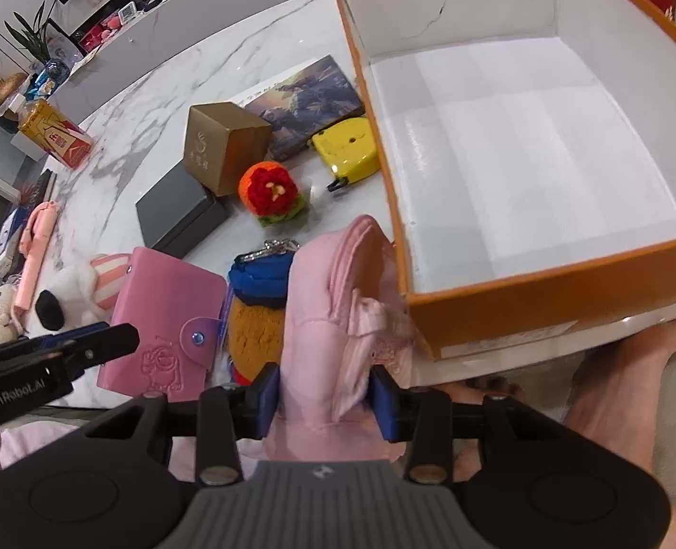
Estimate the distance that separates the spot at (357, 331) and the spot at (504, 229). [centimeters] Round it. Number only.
14
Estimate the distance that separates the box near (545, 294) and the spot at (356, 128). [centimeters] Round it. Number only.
20
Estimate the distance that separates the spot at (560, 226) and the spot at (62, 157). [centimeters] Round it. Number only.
66
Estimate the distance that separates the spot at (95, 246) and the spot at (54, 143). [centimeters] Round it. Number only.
25
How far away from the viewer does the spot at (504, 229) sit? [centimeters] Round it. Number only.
21
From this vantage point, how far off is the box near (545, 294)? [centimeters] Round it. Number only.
10
